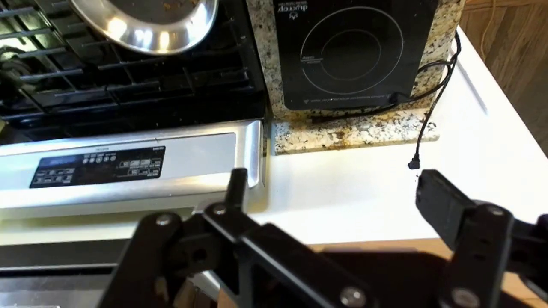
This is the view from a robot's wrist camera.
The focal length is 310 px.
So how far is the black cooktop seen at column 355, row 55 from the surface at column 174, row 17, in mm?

364 mm

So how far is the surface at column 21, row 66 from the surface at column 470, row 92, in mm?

1137 mm

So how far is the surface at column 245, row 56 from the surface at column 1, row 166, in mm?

644 mm

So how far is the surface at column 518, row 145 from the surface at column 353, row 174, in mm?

394 mm

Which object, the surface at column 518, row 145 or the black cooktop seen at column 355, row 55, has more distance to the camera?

The surface at column 518, row 145

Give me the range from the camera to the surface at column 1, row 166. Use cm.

75.6 cm

